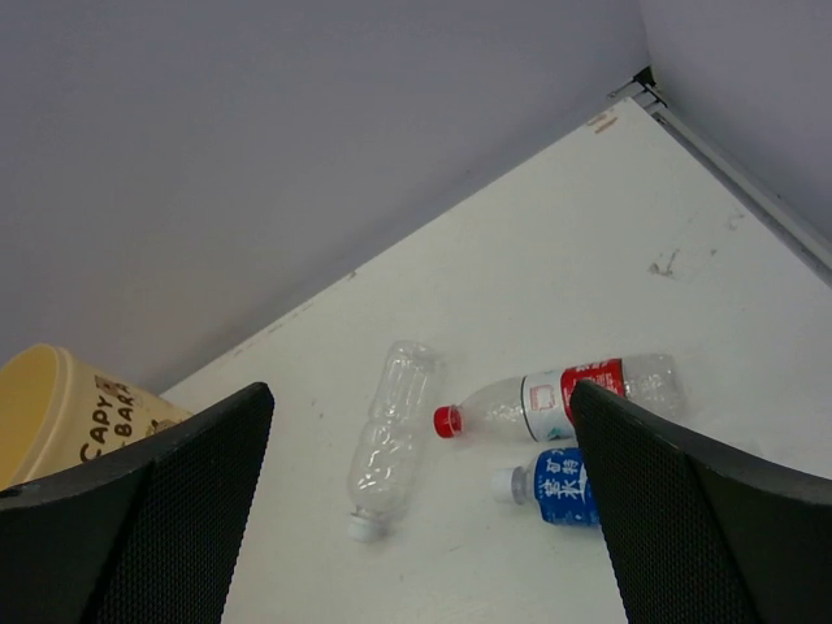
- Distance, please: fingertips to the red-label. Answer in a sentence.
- The separation between the fingertips and the red-label measures 317 millimetres.
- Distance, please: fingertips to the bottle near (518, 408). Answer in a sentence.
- The separation between the fingertips and the bottle near (518, 408) measures 325 millimetres.
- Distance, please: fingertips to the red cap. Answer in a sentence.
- The separation between the fingertips and the red cap measures 367 millimetres.
